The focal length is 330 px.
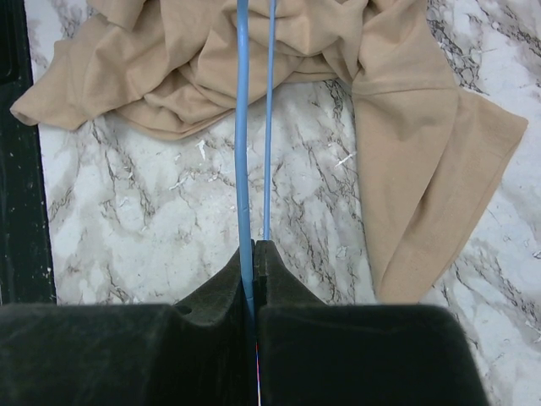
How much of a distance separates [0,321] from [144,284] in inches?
11.44

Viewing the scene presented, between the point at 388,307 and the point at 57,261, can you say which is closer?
the point at 388,307

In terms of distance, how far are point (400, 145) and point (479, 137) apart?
6.5 cm

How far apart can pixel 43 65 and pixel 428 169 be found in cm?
40.9

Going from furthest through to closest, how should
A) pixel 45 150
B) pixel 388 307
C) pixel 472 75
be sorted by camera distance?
pixel 45 150 > pixel 472 75 > pixel 388 307

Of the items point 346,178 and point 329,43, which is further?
point 346,178

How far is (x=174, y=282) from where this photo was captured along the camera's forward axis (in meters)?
0.299

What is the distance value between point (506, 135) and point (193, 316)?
0.286 m

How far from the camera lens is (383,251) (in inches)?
10.41

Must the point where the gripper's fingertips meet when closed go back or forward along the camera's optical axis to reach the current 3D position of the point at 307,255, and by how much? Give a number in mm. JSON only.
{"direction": "forward", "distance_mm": 129}

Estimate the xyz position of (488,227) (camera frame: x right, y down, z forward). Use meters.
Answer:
(0.167, 0.017, 0.254)

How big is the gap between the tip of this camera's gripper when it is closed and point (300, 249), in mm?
136

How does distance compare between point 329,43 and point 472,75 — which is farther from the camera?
point 472,75

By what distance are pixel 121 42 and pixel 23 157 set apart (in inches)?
7.02

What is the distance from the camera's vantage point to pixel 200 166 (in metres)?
0.309

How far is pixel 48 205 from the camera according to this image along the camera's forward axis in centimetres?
33.6

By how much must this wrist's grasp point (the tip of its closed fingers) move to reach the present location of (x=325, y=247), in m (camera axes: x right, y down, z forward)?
(0.051, 0.017, 0.127)

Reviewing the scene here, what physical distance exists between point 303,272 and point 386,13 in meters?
0.204

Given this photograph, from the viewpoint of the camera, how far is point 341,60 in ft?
0.817

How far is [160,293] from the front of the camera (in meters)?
0.300

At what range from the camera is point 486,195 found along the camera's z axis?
0.256m

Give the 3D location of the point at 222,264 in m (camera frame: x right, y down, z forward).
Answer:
(-0.043, 0.052, 0.292)

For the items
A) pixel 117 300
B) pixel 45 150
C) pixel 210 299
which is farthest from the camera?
pixel 45 150

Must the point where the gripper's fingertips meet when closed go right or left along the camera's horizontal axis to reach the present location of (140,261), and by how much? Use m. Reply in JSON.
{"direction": "left", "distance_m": 0.115}

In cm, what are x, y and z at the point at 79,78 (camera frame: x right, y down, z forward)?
(-17.4, -11.4, 29.8)

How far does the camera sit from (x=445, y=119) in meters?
0.243

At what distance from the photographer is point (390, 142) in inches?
10.22
